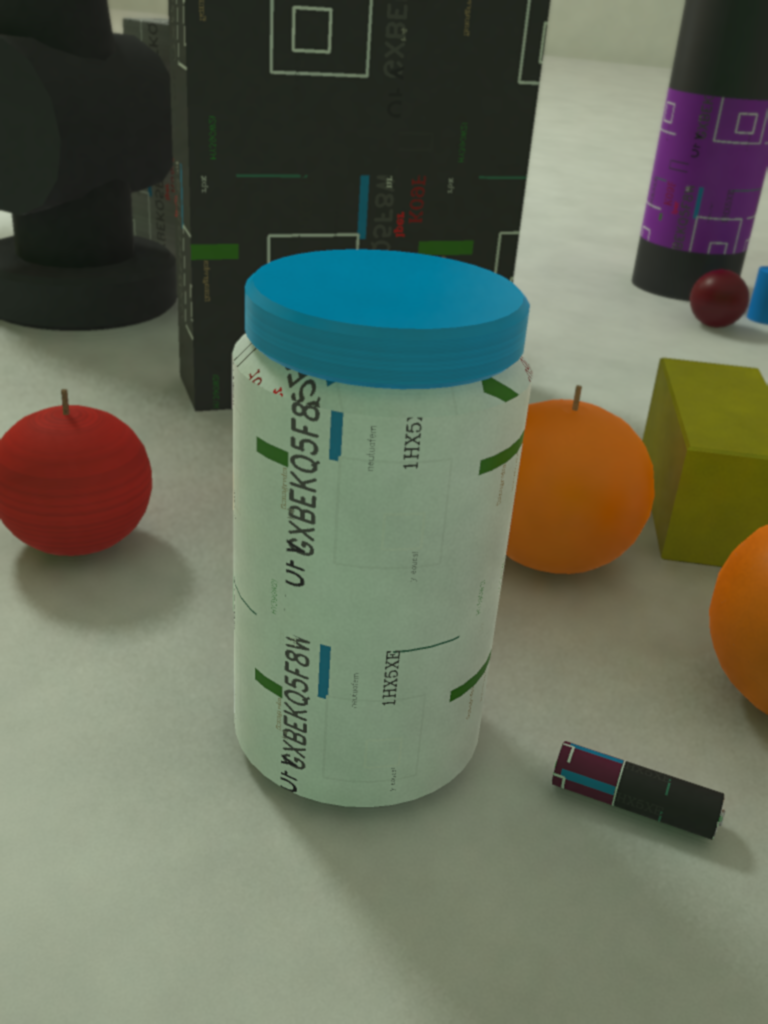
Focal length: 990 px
The jar seen at column 371, row 516 measures 0.08 meters across.
Between the block seen at column 707, row 458 and the ball seen at column 719, row 298, the object deeper in the scene is the ball.
The physical length of the jar seen at column 371, row 516 comes to roughly 0.16 meters.
